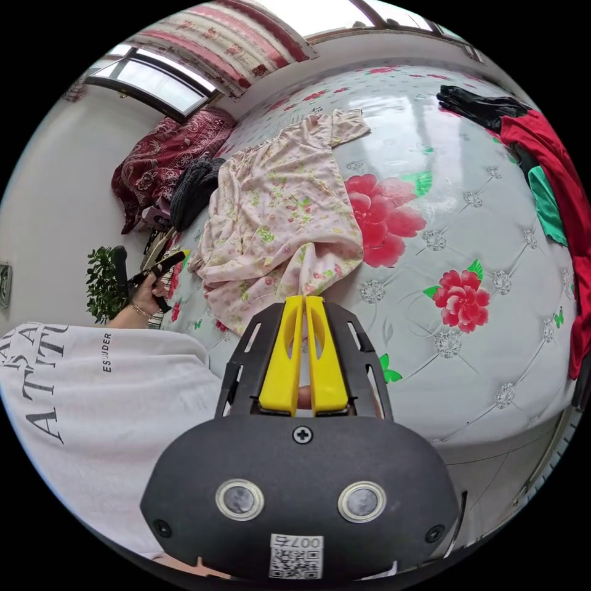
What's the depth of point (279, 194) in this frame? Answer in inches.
13.8 inches.
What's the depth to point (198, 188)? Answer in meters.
0.524 meters.
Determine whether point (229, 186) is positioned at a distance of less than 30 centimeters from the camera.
No.
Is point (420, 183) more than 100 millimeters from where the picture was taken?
Yes.
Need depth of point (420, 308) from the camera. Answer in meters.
0.166 meters.
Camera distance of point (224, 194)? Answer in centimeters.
48.2 centimeters.
